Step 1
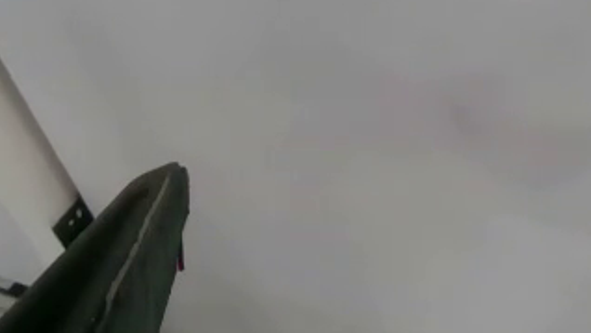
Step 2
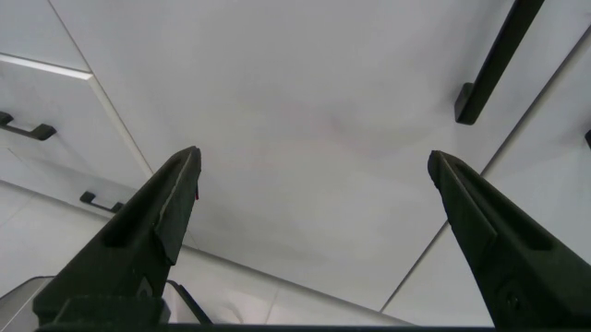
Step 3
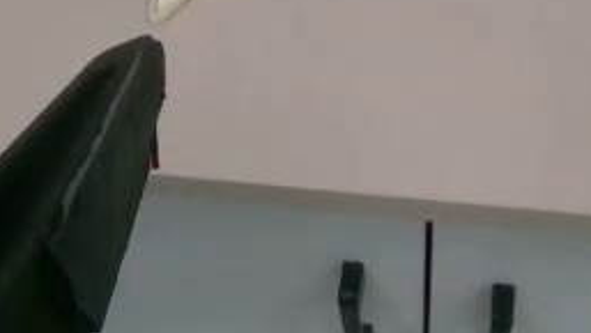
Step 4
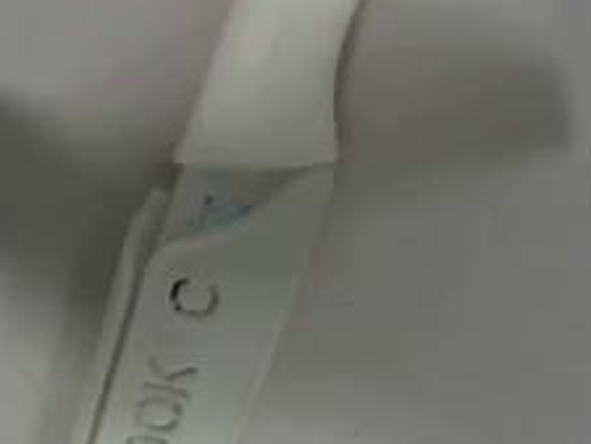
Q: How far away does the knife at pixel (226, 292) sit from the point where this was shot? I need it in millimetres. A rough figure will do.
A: 143 millimetres.
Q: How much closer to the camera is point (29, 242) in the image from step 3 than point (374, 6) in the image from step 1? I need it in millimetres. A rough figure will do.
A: 165 millimetres.
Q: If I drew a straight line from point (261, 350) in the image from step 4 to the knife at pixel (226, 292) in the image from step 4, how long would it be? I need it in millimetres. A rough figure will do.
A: 12 millimetres.
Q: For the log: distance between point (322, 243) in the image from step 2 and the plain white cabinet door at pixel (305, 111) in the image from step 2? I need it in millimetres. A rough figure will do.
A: 241 millimetres.
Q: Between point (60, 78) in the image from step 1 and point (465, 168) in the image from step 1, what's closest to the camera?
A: Point (465, 168) in the image from step 1.
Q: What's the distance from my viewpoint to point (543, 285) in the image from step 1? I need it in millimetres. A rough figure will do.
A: 327 millimetres.
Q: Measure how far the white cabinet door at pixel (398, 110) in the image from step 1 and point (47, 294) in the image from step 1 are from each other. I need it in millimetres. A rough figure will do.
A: 218 millimetres.
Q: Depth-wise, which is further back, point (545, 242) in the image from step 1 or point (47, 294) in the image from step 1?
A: Point (545, 242) in the image from step 1.
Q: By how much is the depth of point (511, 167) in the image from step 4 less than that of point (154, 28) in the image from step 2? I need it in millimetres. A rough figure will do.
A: 135 millimetres.
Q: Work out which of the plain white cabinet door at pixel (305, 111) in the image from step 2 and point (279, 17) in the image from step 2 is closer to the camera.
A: Point (279, 17) in the image from step 2.
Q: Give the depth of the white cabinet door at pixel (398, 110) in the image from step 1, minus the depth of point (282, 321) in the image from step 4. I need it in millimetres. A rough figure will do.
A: 138 millimetres.
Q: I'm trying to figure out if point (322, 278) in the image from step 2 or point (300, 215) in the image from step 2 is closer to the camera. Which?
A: Point (300, 215) in the image from step 2.
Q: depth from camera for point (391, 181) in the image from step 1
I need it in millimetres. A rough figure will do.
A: 322 millimetres.
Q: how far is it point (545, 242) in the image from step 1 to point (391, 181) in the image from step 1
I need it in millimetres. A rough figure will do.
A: 87 millimetres.
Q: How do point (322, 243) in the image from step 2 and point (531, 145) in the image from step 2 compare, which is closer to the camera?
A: Point (531, 145) in the image from step 2.
